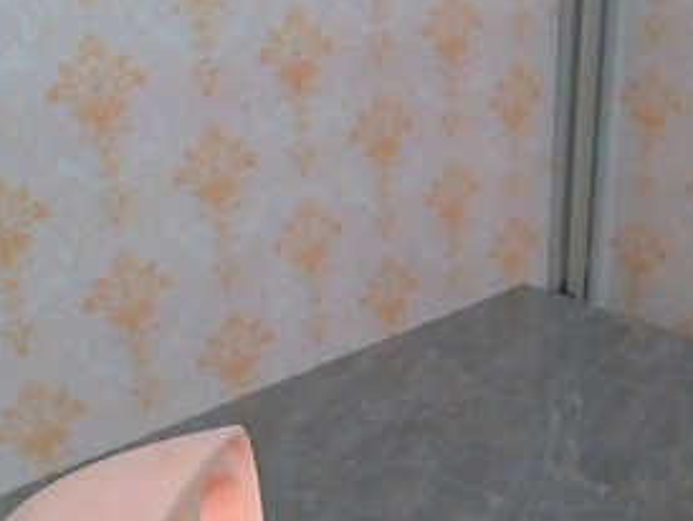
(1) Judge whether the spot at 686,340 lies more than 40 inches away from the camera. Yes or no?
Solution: No.
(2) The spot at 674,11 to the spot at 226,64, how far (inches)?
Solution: 14.1 inches.
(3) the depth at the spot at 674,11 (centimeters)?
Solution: 77.0 centimeters.
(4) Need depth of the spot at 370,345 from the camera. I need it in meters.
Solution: 0.761 meters.
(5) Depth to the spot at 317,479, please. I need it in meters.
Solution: 0.584 meters.
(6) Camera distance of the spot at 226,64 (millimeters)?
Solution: 628 millimeters.
